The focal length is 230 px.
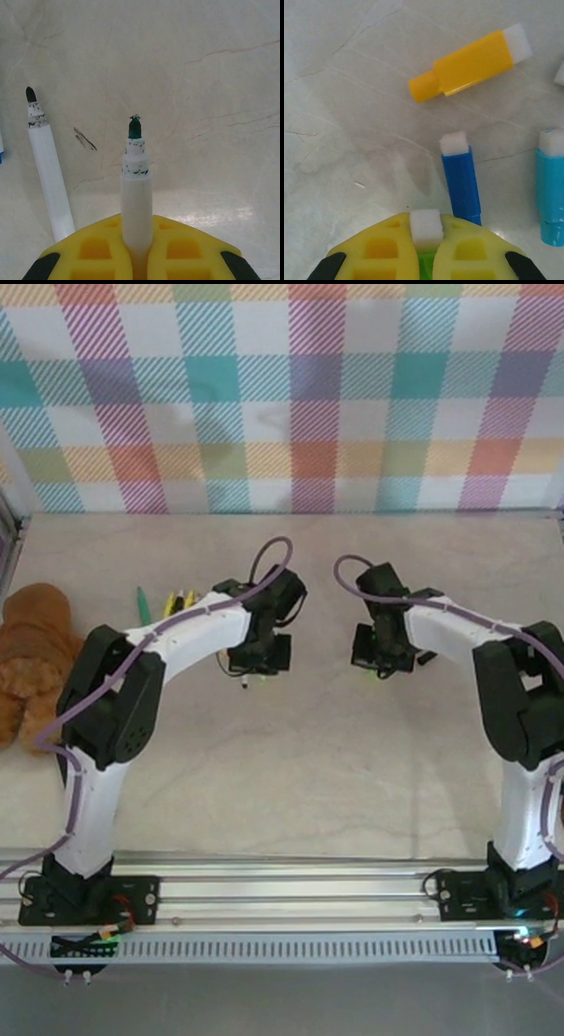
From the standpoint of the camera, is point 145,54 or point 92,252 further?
point 145,54

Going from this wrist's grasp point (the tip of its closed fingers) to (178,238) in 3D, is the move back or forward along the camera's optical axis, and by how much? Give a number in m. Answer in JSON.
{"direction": "back", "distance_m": 0.023}

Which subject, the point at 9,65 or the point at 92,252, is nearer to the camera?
the point at 92,252

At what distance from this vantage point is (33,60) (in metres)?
0.094

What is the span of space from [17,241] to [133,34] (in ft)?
0.370

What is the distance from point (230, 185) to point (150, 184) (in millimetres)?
64

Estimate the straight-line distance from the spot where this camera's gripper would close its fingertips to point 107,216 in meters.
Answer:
0.025

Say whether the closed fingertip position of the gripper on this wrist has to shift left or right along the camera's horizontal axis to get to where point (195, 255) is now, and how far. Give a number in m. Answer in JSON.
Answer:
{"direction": "right", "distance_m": 0.017}

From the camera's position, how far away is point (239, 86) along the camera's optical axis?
10.0cm

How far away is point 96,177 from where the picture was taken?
10.7 centimetres

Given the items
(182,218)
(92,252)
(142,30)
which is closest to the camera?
(92,252)

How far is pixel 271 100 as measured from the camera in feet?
0.333

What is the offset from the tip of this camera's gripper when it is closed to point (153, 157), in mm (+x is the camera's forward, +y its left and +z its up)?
(13, -6, 27)

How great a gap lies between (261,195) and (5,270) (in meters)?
0.136

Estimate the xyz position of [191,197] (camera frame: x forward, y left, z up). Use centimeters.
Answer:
(11.1, -2.5, -2.8)

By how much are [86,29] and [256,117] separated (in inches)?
3.26

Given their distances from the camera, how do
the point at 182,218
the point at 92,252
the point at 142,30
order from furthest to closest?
the point at 182,218
the point at 142,30
the point at 92,252

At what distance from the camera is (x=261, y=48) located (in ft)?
0.317

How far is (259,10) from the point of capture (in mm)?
93

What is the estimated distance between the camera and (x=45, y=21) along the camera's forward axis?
91 mm

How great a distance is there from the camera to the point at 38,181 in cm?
10.6

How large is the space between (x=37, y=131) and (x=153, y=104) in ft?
0.166

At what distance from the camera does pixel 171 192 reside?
0.361ft

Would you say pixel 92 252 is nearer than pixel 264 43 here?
Yes

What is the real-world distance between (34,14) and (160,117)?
66mm

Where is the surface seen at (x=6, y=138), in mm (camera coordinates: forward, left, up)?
(101, 60, 1)

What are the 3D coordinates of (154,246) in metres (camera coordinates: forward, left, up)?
(0.066, -0.004, -0.031)
